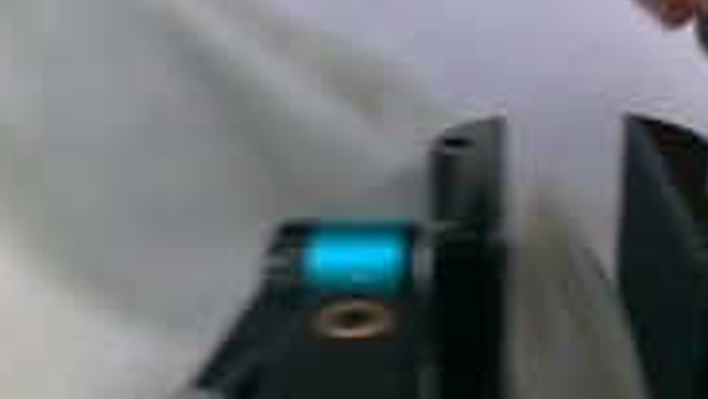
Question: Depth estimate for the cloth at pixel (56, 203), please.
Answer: around 16.7 cm

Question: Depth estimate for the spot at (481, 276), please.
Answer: around 8.1 cm

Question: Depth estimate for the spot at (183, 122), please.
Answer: around 17.3 cm

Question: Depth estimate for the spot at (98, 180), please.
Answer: around 17.1 cm

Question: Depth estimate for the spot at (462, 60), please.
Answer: around 20.6 cm

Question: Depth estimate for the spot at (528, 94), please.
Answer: around 20.4 cm

